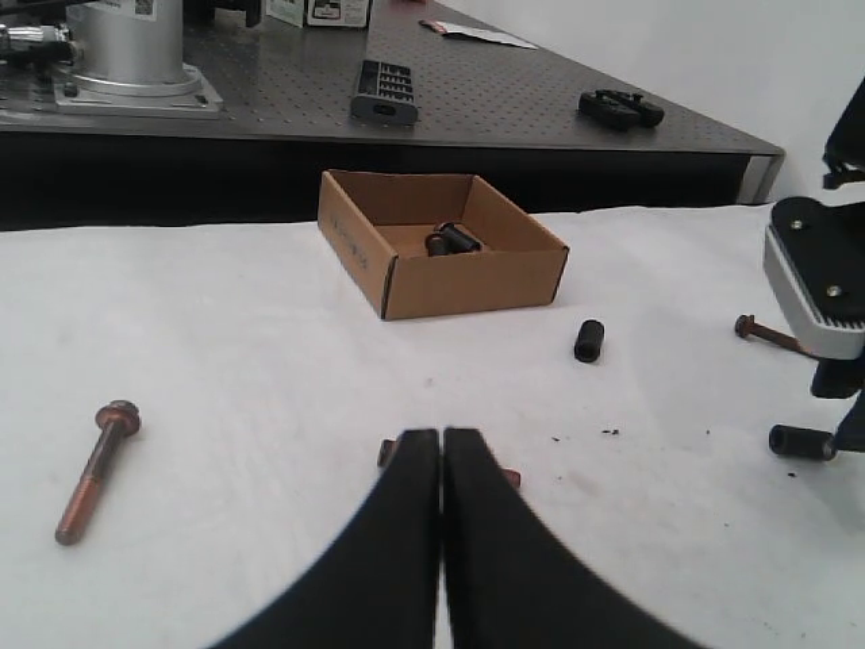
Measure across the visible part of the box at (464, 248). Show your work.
Physical size ≈ 18.8 cm
Endpoints: (330, 244), (568, 252)
Apparent size = sqrt((568 - 330)^2 + (252 - 244)^2) = 238 px
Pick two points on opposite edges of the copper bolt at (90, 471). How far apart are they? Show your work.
Physical size ≈ 7.3 cm
Endpoints: (55, 538), (128, 402)
Apparent size = sqrt((128 - 55)^2 + (538 - 402)^2) = 154 px
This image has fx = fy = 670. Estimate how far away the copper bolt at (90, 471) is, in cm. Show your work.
Depth = focal length * physical size / apparent size = 670 * 7.3 / 154 = 31.8 cm
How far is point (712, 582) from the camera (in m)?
0.321
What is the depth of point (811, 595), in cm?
32.4
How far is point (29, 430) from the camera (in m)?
0.328
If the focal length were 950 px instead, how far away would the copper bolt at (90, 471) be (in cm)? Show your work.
Depth = focal length * physical size / apparent size = 950 * 7.3 / 154 = 45.0 cm
